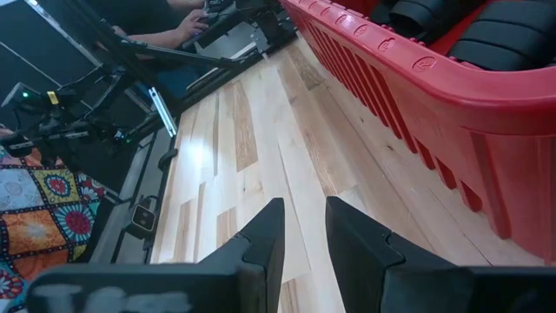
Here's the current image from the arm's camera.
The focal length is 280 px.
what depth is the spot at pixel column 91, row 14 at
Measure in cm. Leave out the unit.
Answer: 66
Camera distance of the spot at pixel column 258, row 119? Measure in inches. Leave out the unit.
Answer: 23
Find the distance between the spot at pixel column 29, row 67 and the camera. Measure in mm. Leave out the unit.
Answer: 2450
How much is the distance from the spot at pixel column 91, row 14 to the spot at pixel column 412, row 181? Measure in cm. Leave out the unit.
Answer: 78
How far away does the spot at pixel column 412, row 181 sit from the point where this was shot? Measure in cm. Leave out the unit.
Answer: 31
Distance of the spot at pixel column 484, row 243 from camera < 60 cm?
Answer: yep
